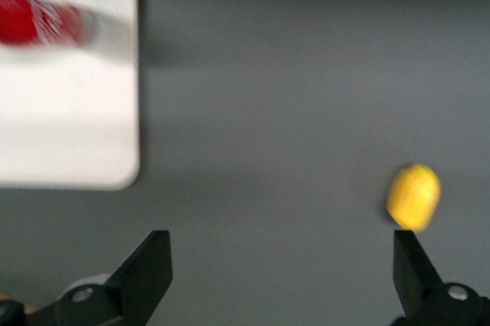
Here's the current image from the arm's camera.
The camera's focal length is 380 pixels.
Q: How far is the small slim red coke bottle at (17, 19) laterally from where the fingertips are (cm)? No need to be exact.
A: left: 23
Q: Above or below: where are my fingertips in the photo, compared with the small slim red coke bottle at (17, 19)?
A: below
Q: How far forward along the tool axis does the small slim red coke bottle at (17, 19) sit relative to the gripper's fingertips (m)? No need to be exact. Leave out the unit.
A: 0.17
